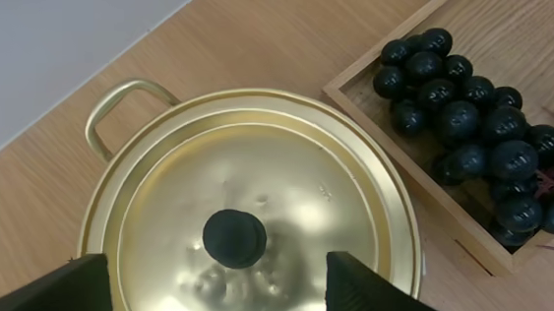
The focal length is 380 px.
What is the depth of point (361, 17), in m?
0.301
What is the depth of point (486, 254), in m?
0.224
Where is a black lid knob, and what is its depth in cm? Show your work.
Location: (234, 234)
Edge pixels: (234, 210), (234, 268)
Size in pixels = 268 - 210 = 58 px
True size ≈ 2.6 cm
Distance = focal length · true size / size in pixels = 380 · 2.6 / 58 = 17.0 cm
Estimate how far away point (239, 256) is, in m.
0.166
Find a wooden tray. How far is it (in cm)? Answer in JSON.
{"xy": [503, 11], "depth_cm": 27.6}
